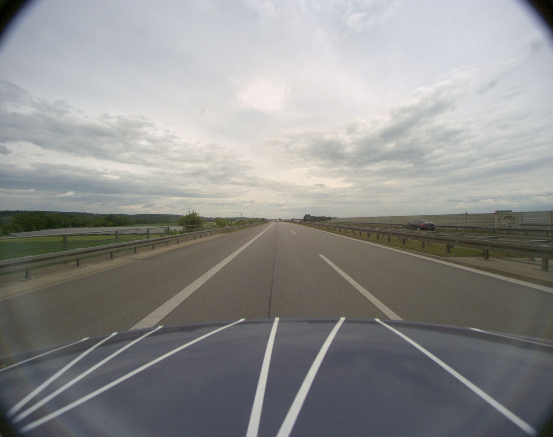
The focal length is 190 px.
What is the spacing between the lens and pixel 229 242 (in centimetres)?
1500

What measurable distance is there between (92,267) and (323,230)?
21.4 metres

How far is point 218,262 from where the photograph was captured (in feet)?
25.4

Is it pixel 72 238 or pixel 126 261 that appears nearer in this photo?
pixel 72 238

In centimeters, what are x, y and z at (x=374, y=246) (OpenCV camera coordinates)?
(534, 140, 1070)

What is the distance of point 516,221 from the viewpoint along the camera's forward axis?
18.6 metres

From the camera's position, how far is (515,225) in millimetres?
18591

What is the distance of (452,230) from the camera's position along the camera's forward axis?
24.0 meters

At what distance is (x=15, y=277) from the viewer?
4.80m

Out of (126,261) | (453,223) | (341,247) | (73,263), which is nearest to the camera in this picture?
(73,263)

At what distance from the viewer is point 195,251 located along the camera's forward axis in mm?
10880

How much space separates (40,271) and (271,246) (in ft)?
29.8

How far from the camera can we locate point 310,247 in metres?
10.8

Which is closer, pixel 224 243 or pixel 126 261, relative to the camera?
pixel 126 261

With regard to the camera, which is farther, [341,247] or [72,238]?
[341,247]

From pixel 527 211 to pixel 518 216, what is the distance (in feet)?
2.41

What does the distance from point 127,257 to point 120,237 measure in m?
1.23

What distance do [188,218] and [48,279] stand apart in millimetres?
18934

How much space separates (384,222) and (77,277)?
4737 cm

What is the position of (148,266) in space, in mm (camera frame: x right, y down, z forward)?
(-4955, 1759, 7467)

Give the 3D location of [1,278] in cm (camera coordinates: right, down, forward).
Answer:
(-650, 137, 457)

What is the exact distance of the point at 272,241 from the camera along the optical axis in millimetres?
14549

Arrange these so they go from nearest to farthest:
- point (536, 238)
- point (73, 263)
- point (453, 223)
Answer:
point (73, 263) < point (536, 238) < point (453, 223)
